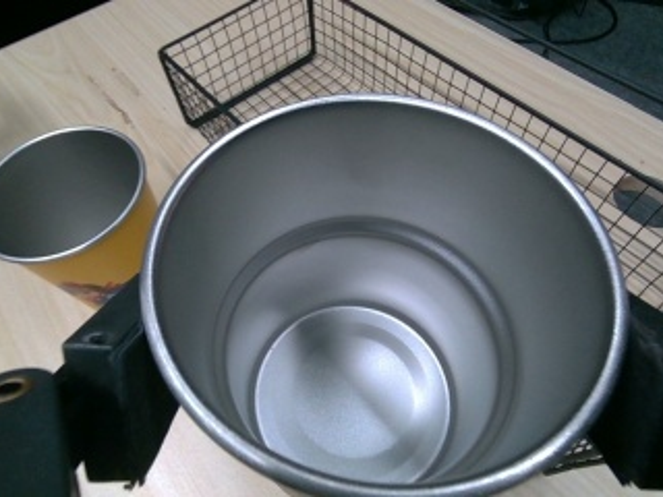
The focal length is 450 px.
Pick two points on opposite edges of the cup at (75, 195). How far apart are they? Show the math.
Real span ≈ 8.4 cm
Opposite edges: (35, 272), (110, 129)
Span in the image = √((110 − 35)² + (272 − 129)²) = 161 px
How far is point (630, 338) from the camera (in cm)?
6.8
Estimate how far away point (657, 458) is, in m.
0.07
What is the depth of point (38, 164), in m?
0.25
